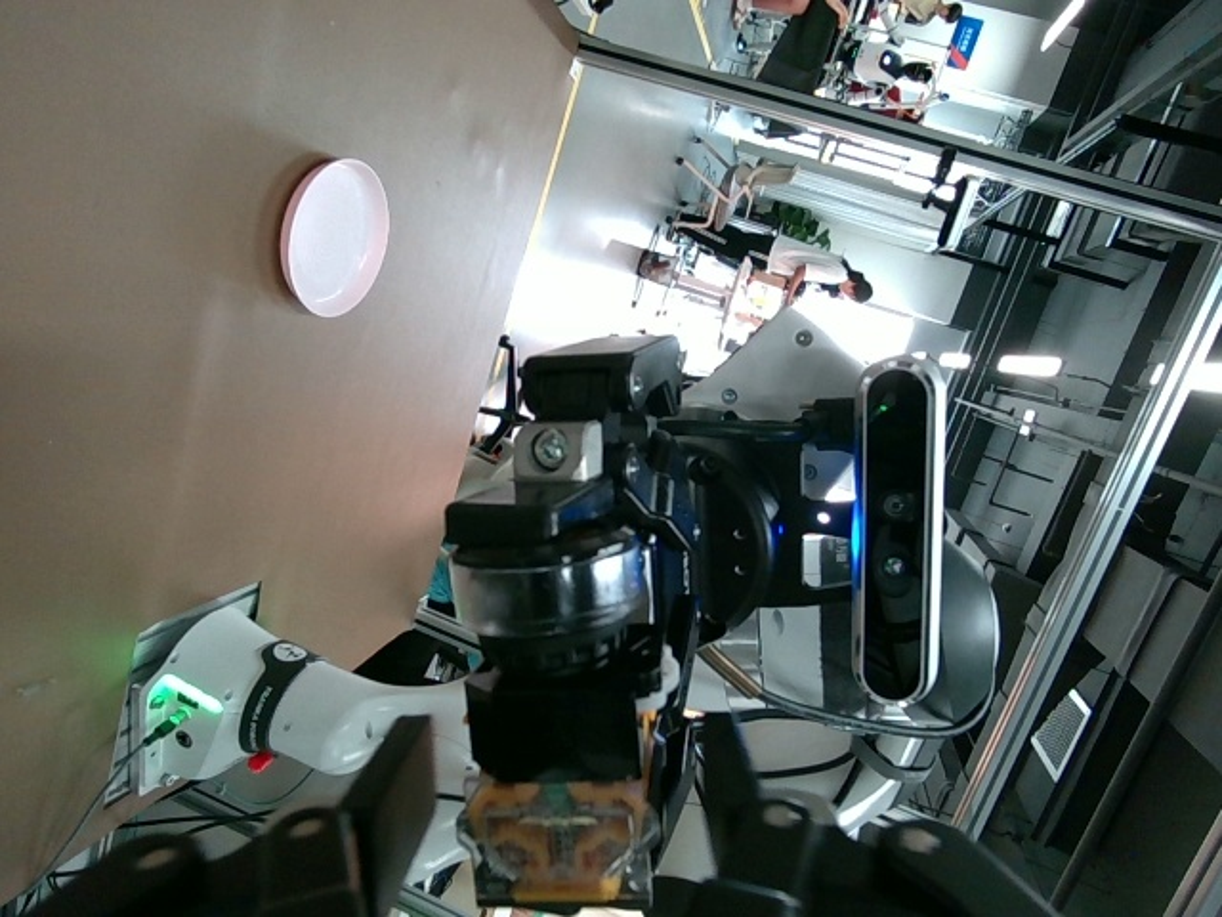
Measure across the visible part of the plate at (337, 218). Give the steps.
Actual span ≈ 17.8 cm
Edges: (335, 161), (335, 316)
Span in the image = 316 - 161 = 155 px
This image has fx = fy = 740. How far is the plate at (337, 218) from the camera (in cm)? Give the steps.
Depth = focal length * actual span / span in the image = 740 * 17.8 / 155 = 85.0 cm
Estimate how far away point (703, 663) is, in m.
0.45
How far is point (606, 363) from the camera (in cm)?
21.8
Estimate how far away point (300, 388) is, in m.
0.90
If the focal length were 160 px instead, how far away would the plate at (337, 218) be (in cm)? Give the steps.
Depth = focal length * actual span / span in the image = 160 * 17.8 / 155 = 18.4 cm
